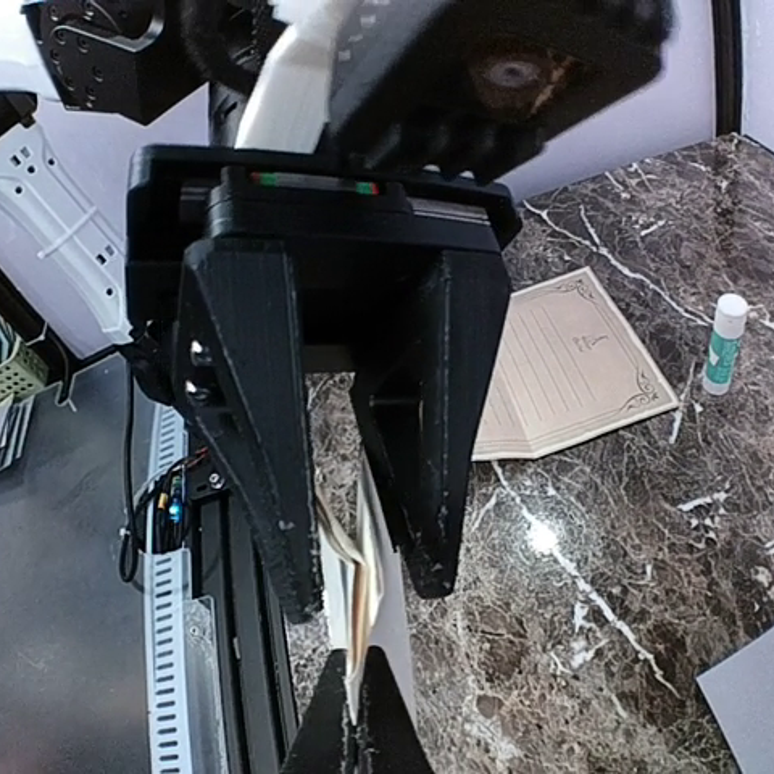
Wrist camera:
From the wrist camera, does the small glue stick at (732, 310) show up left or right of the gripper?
That's right.
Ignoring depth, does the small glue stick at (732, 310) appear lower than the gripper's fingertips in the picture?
No.
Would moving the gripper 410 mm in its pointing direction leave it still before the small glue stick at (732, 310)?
no
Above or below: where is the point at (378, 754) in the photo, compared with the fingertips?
In the photo, the point at (378, 754) is below the fingertips.
